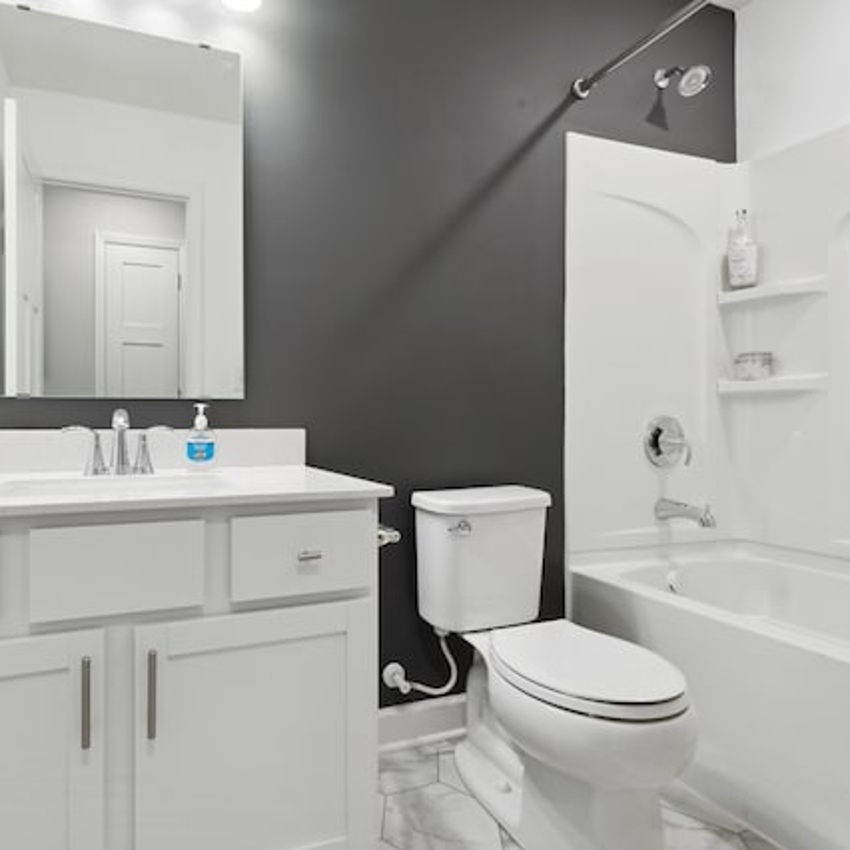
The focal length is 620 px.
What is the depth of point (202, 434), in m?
1.586
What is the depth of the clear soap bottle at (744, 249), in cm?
222.9
